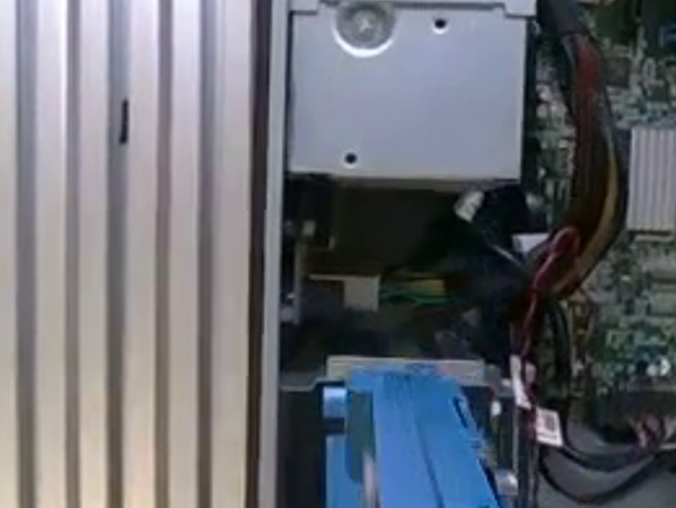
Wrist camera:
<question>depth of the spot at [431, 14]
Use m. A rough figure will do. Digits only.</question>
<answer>0.29</answer>
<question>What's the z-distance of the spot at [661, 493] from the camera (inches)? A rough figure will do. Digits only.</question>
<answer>17</answer>
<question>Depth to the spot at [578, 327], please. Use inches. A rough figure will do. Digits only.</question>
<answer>17</answer>
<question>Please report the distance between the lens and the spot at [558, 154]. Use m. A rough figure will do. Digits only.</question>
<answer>0.42</answer>
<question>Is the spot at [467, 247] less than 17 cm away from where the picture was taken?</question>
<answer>No.</answer>
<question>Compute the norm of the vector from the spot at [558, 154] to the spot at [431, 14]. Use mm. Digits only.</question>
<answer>153</answer>
